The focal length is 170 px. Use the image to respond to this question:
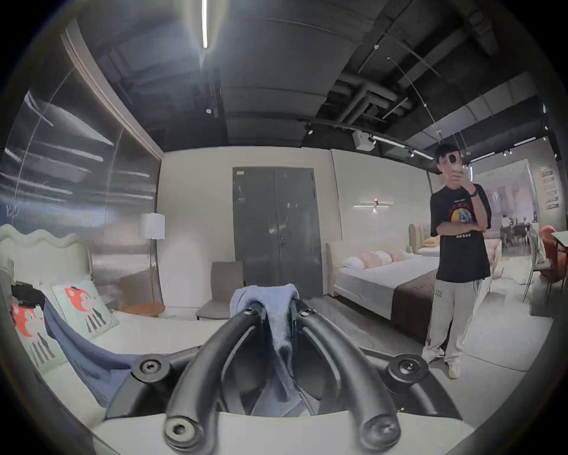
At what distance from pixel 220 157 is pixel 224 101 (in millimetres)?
1124

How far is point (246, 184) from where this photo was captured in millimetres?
2681

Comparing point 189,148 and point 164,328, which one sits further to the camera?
point 189,148

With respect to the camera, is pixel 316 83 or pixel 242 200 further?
pixel 242 200

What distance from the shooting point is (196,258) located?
2.397 meters

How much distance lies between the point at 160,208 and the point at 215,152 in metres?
1.368

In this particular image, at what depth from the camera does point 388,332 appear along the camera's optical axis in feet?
4.311

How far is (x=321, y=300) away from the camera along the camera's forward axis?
2584 mm

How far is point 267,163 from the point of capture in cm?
278.4

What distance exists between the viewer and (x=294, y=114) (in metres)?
2.040

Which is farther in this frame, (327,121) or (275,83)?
(327,121)

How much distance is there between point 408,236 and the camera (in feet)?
10.870

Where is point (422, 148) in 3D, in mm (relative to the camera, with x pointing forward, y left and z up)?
(2826, -3327, 1923)

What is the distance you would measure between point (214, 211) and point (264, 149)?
1.408 m

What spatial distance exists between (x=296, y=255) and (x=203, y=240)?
5.038 feet

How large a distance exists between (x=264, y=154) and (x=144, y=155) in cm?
204.9

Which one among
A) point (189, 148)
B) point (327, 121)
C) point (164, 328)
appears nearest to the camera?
point (164, 328)

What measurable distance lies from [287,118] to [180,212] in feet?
7.229

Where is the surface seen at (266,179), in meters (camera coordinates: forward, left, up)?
(2.756, 0.305, 0.833)

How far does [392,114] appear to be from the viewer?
9.025 feet

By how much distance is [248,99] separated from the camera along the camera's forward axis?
1.661m

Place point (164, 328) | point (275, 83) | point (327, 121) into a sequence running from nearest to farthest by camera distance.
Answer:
1. point (164, 328)
2. point (275, 83)
3. point (327, 121)

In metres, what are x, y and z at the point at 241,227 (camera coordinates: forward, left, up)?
(2.607, 0.679, 0.007)
